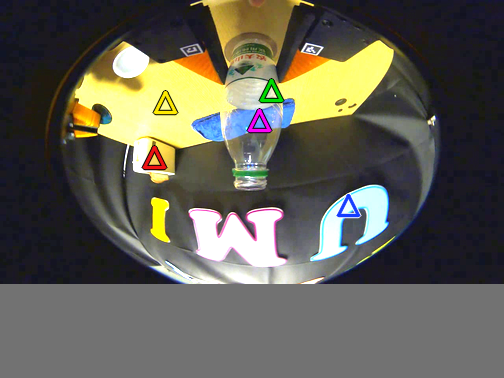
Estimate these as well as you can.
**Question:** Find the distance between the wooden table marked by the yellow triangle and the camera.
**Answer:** Roughly 258 mm from the viewpoint.

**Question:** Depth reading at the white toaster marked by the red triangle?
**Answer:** It's roughly 419 mm from the lens.

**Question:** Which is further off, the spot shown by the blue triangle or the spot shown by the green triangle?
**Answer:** the spot shown by the blue triangle

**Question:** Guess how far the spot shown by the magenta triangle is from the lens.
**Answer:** About 96 mm.

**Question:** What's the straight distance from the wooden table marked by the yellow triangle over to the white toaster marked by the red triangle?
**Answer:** I'd say 324 mm.

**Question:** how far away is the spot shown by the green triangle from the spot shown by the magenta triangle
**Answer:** That's roughly 33 mm.

